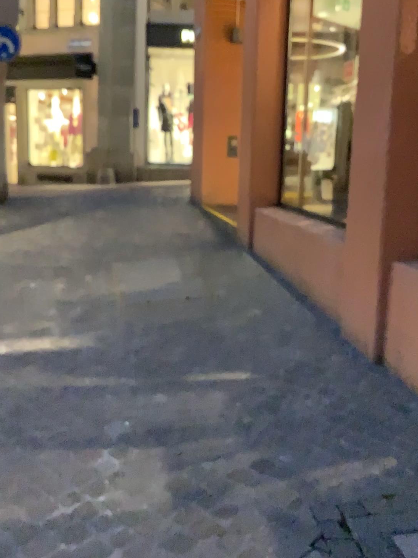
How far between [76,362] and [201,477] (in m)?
1.37

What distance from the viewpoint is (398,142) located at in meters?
3.23

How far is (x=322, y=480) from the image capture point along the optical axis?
2339 millimetres

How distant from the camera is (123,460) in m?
2.50

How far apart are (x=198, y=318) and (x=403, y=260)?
143cm

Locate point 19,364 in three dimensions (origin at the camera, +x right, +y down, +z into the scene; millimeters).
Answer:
(-1047, 471, 3495)

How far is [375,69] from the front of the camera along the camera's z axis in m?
3.33

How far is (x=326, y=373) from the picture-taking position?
10.8 feet

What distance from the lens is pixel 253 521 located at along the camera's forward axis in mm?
2115

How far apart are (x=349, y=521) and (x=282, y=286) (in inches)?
108

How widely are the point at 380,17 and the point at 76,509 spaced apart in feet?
9.13

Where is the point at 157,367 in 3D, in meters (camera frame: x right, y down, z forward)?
(-0.27, 0.48, 3.40)

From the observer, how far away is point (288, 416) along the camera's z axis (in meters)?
2.83

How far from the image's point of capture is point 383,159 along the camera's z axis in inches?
129

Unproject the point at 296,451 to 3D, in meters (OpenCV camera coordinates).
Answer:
(0.35, 0.69, 2.54)

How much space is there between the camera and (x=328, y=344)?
146 inches

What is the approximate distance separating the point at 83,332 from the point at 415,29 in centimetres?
261
